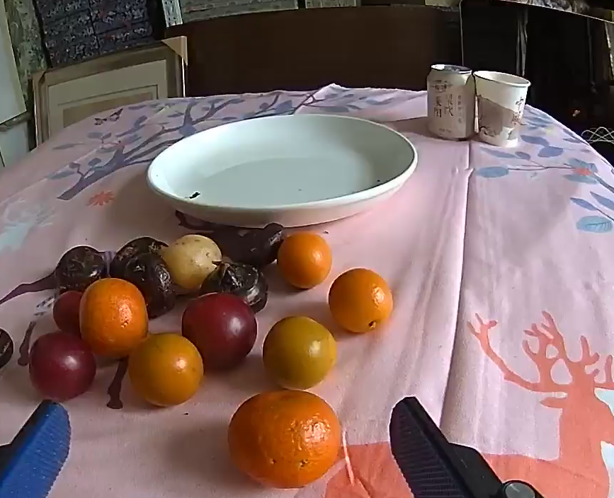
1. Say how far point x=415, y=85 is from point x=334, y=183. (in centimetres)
Around 97.7 cm, point to point.
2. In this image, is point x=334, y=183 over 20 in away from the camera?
no
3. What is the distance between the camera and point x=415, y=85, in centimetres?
122.7 cm from the camera.
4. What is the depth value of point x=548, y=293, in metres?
That's 0.261 m.
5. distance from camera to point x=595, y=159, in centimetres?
It's 44.0 cm away.
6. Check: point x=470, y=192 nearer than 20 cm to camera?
no
